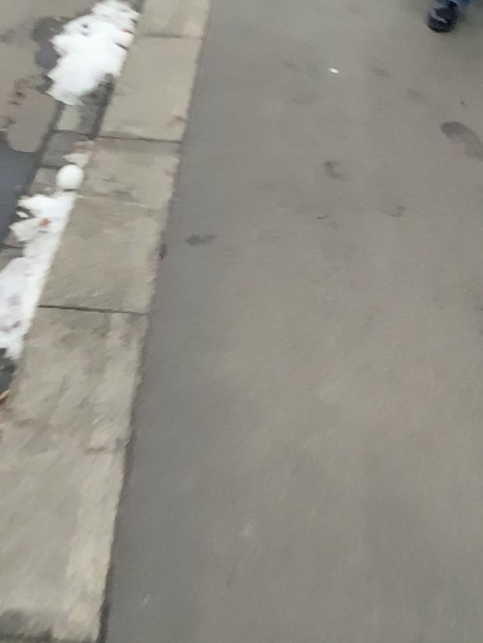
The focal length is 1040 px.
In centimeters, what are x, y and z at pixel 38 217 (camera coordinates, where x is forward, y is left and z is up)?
(262, 52, 26)

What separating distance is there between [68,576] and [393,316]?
3.09ft

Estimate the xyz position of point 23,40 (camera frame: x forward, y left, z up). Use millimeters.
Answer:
(3559, 766, 991)

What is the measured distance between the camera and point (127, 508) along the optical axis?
5.70ft

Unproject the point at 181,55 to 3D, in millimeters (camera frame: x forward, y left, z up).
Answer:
(3309, 191, 863)

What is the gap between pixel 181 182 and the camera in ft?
8.60

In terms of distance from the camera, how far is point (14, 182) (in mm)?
2759

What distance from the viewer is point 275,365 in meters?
2.07

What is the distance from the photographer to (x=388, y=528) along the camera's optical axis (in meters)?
1.76

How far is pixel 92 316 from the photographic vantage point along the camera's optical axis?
7.04 ft

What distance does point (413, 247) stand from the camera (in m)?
2.46

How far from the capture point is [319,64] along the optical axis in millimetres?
3297

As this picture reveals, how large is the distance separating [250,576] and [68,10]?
2.73m

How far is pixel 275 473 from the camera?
1.83 meters

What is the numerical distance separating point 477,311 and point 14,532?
1107 millimetres
